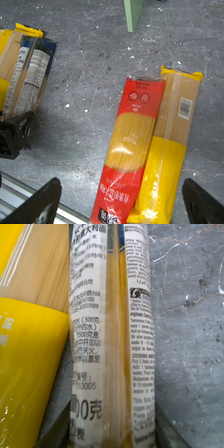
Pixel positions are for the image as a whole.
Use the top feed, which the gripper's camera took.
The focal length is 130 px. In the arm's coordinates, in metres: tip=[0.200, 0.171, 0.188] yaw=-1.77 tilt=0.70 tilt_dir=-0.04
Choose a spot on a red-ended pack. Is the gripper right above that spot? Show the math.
Red-ended pack: pixel (131, 139)
Spot straight below the gripper: (134, 159)
Gap right in the picture ≈ -0.006 m
Gap up in the picture ≈ 0.035 m
Picture right, in the arm's axes = (cos(yaw), sin(yaw)) = (cos(-1.77), sin(-1.77)) = (-0.198, -0.980)
Picture up, in the arm's axes = (-sin(yaw), cos(yaw)) = (0.980, -0.198)
Move = gap right · picture right + gap up · picture up = -0.006 · (-0.198, -0.980) + 0.035 · (0.980, -0.198) = (0.035, -0.001) m
Target = tip + move = (0.200, 0.171) + (0.035, -0.001) = (0.235, 0.170) m
Length of the move = √(0.035² + (-0.001)²) = 0.035 m
Lined up (within 0.02 m)? 0.035 ≥ 0.02, so no
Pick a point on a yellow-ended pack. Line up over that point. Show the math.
Yellow-ended pack: pixel (168, 155)
Spot straight below the gripper: (134, 159)
Gap right in the picture ≈ 0.059 m
Gap up in the picture ≈ 0.009 m
Picture right, in the arm's axes = (cos(yaw), sin(yaw)) = (cos(-1.77), sin(-1.77)) = (-0.198, -0.980)
Picture up, in the arm's axes = (-sin(yaw), cos(yaw)) = (0.980, -0.198)
Move = gap right · picture right + gap up · picture up = 0.059 · (-0.198, -0.980) + 0.009 · (0.980, -0.198) = (-0.003, -0.060) m
Target = tip + move = (0.200, 0.171) + (-0.003, -0.060) = (0.197, 0.111) m
Length of the move = √((-0.003)² + (-0.060)²) = 0.060 m
Lined up already (within 0.02 m)? 0.060 ≥ 0.02, so no
